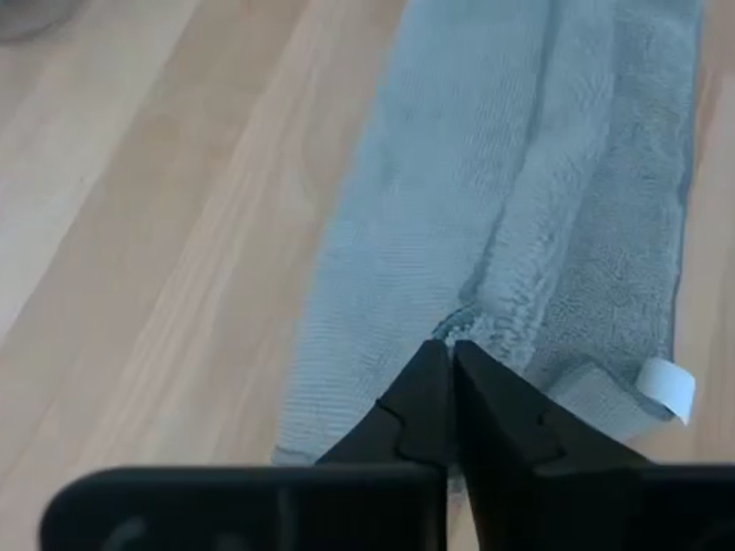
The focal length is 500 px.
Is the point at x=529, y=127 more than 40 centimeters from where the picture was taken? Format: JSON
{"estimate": false}

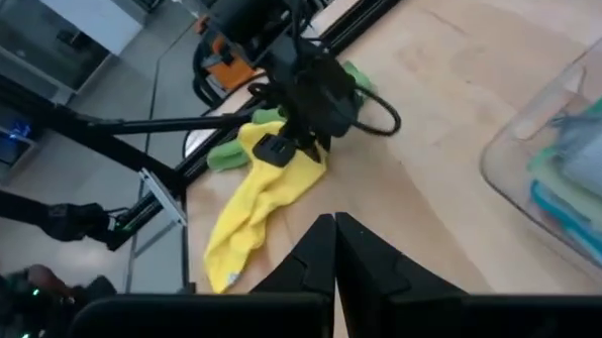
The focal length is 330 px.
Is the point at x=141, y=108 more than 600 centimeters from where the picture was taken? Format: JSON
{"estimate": false}

